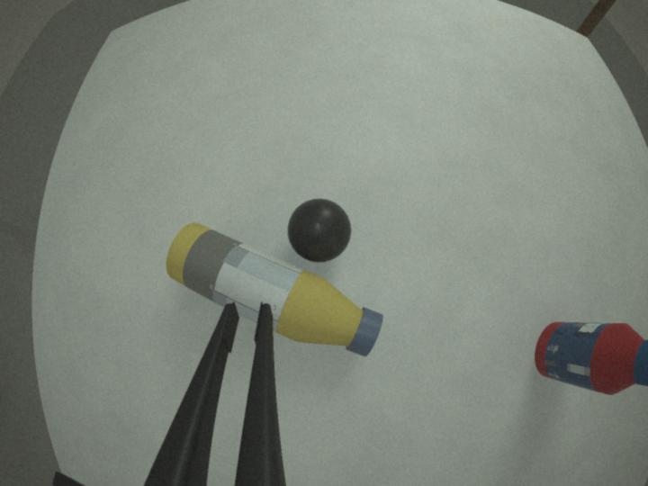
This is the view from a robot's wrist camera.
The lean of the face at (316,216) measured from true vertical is 79 deg.
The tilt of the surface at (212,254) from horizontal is 20 deg.
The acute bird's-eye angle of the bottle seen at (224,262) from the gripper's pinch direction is 25 deg.
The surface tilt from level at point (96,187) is 0 deg.
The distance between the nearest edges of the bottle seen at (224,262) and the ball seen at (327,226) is 0.7 cm.
